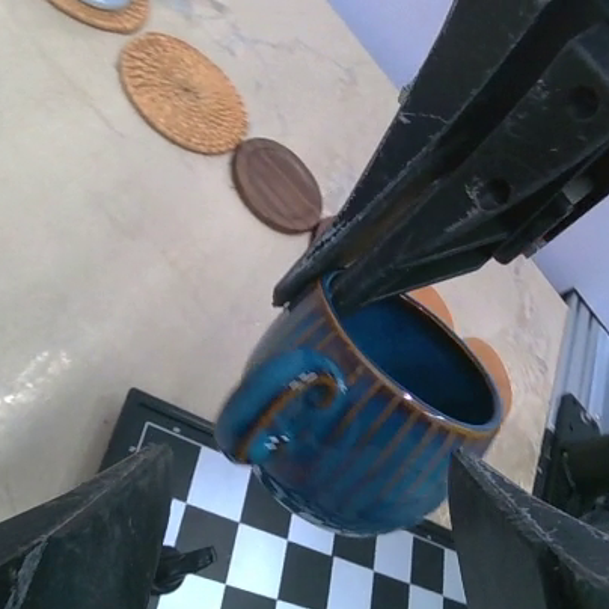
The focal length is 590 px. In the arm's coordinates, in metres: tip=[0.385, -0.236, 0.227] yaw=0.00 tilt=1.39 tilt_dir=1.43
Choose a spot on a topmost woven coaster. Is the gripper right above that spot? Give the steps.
Topmost woven coaster: pixel (183, 94)
Where the gripper would land: (69, 574)
Offset right in the image ≈ 0.006 m
Offset up in the image ≈ 0.359 m
Image right, in the arm's axes = (cos(yaw), sin(yaw)) = (cos(0.00), sin(0.00)) = (1.000, 0.000)
Image up, in the arm's axes = (-sin(yaw), cos(yaw)) = (0.000, 1.000)
Move = offset right * image right + offset up * image up = 0.006 * (1.000, 0.000) + 0.359 * (0.000, 1.000) = (0.006, 0.359) m
Goal = tip + move = (0.385, -0.236) + (0.006, 0.359) = (0.391, 0.123) m
Length of the move = sqrt(0.006^2 + 0.359^2) = 0.359 m
Lined up (within 0.02 m)? 0.359 >= 0.02, so no
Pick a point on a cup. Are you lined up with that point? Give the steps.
Cup: pixel (350, 410)
Where the gripper would land: (69, 574)
Offset right in the image ≈ 0.015 m
Offset up in the image ≈ 0.019 m
Image right, in the arm's axes = (cos(yaw), sin(yaw)) = (cos(0.00), sin(0.00)) = (1.000, 0.000)
Image up, in the arm's axes = (-sin(yaw), cos(yaw)) = (0.000, 1.000)
Move = offset right * image right + offset up * image up = 0.015 * (1.000, 0.000) + 0.019 * (0.000, 1.000) = (0.015, 0.019) m
Goal = tip + move = (0.385, -0.236) + (0.015, 0.019) = (0.400, -0.217) m
Length of the move = sqrt(0.015^2 + 0.019^2) = 0.024 m
Lined up (within 0.02 m)? 0.024 >= 0.02, so no
